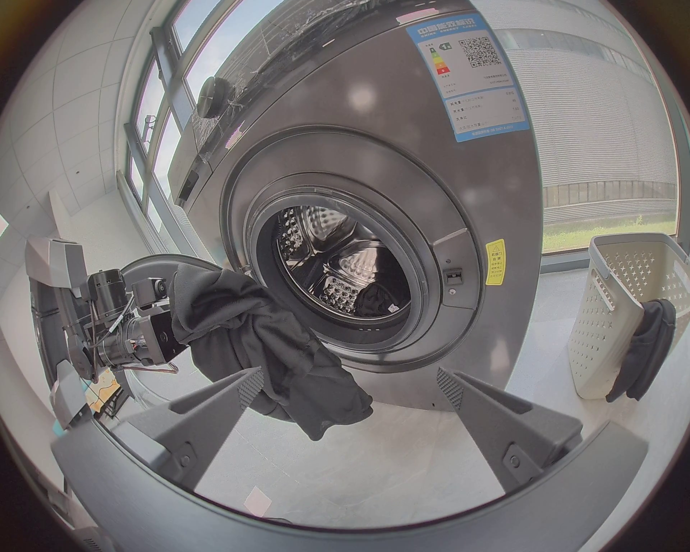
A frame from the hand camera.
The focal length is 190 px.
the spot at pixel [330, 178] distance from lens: 19.0 centimetres
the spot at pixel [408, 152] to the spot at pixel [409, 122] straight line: 2.6 centimetres
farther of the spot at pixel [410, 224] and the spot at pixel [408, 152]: the spot at pixel [410, 224]
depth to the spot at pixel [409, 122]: 12.2 centimetres
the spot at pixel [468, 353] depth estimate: 24.5 centimetres
